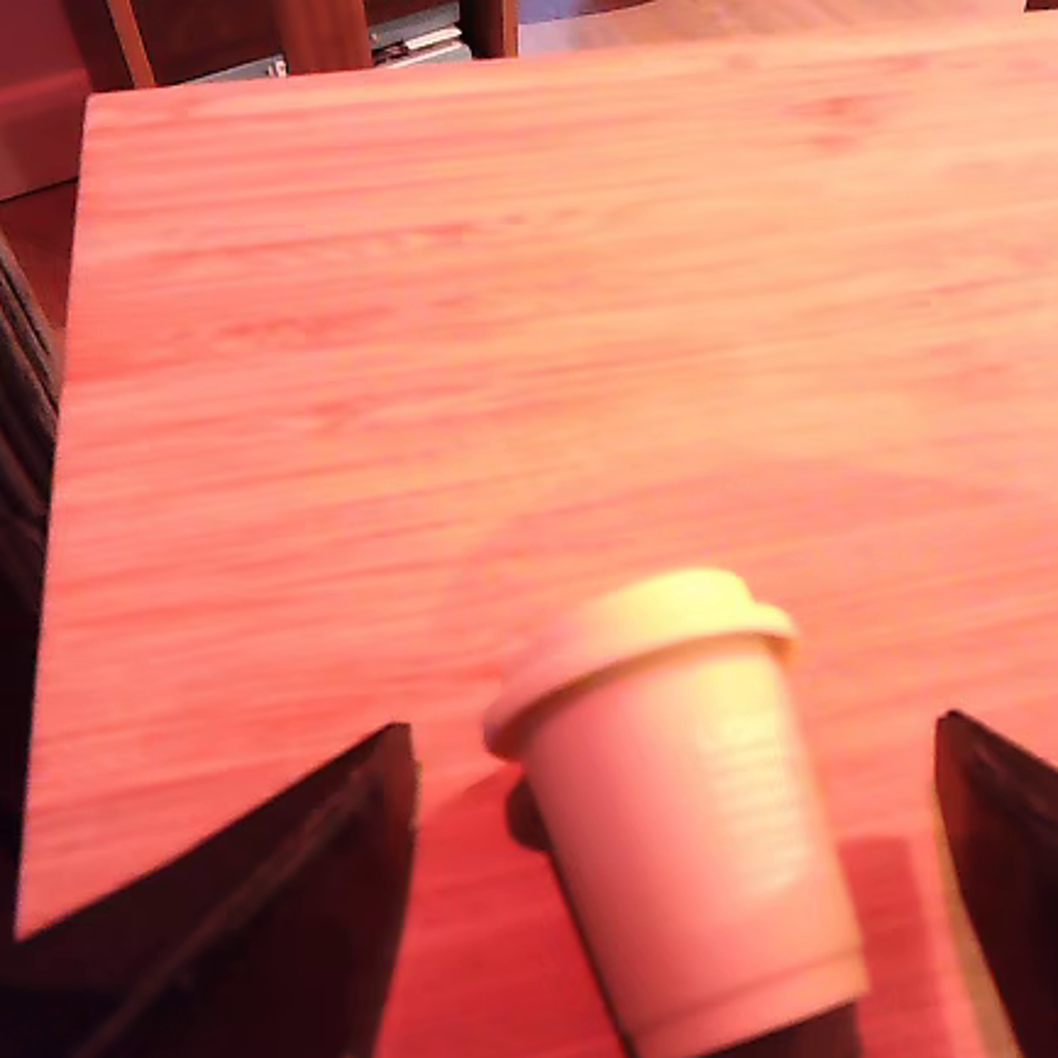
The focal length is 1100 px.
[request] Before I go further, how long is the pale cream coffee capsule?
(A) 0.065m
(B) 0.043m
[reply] B
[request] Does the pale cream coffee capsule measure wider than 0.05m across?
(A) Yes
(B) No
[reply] B
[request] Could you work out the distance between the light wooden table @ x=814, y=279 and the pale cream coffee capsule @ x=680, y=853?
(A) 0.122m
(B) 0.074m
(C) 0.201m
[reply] A
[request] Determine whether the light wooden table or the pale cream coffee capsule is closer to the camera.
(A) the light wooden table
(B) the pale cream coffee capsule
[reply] B
